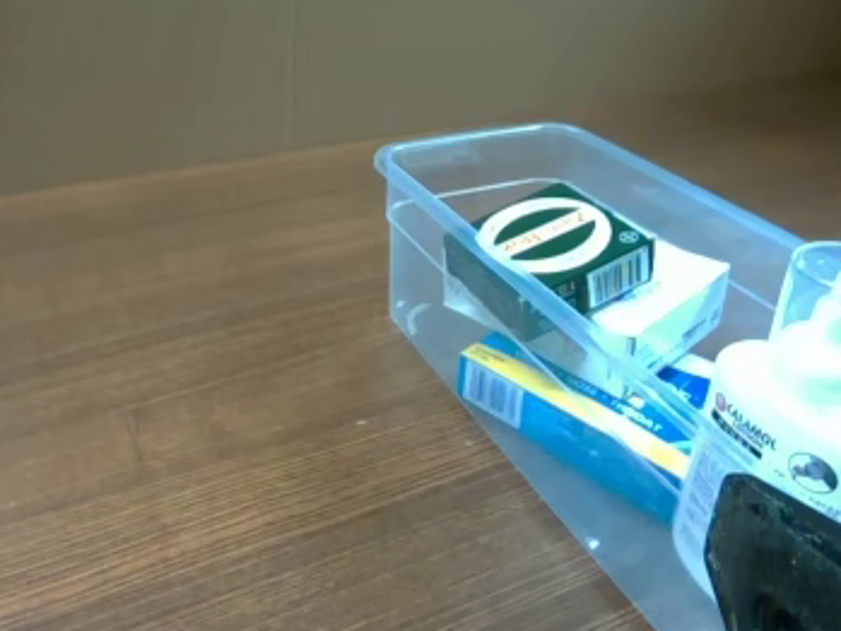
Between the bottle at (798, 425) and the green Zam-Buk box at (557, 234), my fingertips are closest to the bottle.
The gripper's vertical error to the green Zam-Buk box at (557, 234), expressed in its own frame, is 7.4 cm down.
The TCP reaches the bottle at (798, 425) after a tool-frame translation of 13.9 cm right, 8.1 cm down and 11.4 cm forward.
